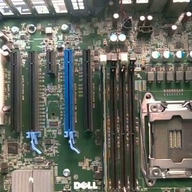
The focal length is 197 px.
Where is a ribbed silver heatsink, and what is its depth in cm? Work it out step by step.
Position in the image: (33, 188)
Edges: (12, 189), (54, 189)
Size in the image = 54 - 12 = 42 px
Real size ≈ 4.5 cm
Distance from the camera = focal length * real size / size in the image = 197 * 4.5 / 42 = 21.1 cm
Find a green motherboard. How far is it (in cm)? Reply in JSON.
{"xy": [87, 164], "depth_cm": 22.1}
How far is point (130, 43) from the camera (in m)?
0.223
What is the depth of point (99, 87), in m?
0.223
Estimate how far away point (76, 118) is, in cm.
22.3
